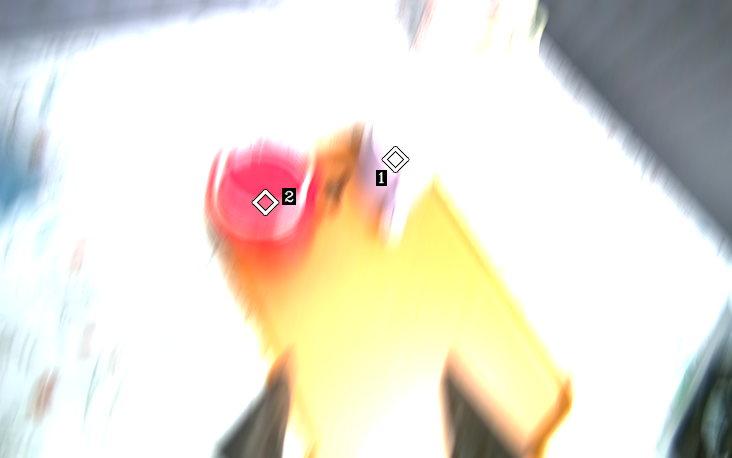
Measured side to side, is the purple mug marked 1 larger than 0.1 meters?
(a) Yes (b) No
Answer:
(b)
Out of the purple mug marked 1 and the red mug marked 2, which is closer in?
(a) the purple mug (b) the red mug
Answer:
(b)
